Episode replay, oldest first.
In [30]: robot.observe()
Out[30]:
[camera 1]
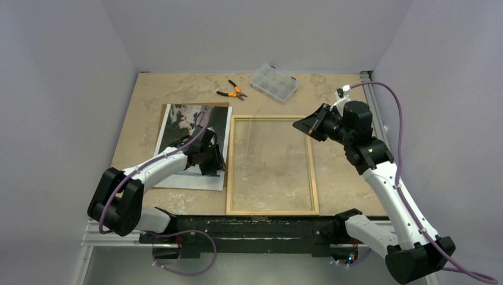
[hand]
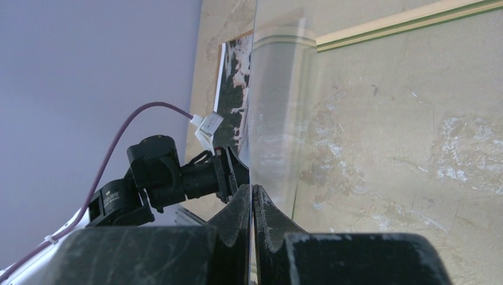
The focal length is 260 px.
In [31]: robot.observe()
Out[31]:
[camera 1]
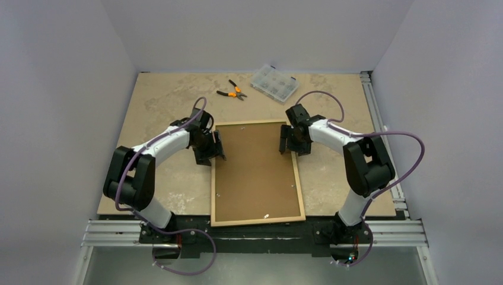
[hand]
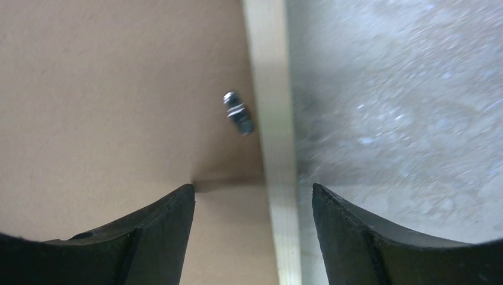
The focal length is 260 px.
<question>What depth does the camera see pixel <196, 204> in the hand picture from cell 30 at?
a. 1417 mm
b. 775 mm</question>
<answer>b. 775 mm</answer>
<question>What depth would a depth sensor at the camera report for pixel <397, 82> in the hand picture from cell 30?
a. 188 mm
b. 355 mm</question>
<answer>b. 355 mm</answer>
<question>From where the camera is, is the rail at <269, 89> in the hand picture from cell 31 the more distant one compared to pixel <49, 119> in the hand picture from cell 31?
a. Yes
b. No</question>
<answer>b. No</answer>
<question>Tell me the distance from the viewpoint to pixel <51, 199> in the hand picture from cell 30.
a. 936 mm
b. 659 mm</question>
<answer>b. 659 mm</answer>
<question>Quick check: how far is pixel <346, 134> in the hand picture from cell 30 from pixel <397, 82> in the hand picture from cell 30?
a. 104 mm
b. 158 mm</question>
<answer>a. 104 mm</answer>
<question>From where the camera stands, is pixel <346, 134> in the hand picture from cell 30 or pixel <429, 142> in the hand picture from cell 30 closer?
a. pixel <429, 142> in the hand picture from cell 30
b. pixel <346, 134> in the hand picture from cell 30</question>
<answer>a. pixel <429, 142> in the hand picture from cell 30</answer>
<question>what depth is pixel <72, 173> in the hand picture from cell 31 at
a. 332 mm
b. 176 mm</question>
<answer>b. 176 mm</answer>
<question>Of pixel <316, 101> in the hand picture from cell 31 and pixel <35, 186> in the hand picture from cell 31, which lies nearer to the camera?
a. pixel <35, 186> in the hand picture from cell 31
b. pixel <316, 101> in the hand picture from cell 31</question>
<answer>b. pixel <316, 101> in the hand picture from cell 31</answer>
